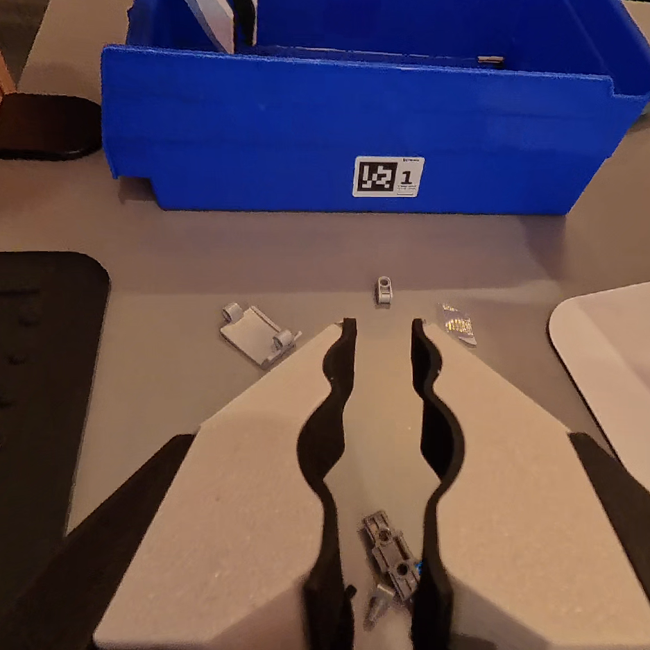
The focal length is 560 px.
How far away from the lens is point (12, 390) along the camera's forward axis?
0.26 meters

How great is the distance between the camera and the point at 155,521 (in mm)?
78

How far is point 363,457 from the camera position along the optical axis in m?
0.26

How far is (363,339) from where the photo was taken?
1.005ft

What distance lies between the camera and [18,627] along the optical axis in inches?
2.57

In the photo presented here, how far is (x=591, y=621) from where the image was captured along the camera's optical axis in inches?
2.33

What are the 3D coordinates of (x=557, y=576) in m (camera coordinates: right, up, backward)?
(0.030, -0.032, -0.065)

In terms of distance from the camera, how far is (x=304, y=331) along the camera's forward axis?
309mm

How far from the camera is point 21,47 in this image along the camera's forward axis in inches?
95.38

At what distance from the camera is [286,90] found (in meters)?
0.29
